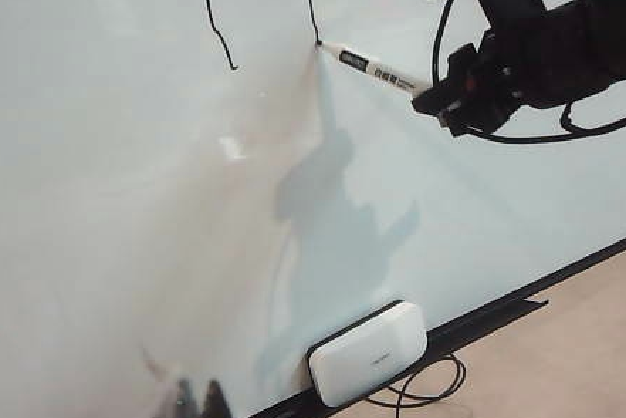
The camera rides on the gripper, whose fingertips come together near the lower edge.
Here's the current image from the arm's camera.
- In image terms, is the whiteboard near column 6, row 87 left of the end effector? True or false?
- true
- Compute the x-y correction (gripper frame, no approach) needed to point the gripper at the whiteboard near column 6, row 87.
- The gripper should go 17.6 cm left and 11.0 cm down.
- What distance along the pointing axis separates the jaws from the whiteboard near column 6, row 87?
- Looks like 36.2 cm.
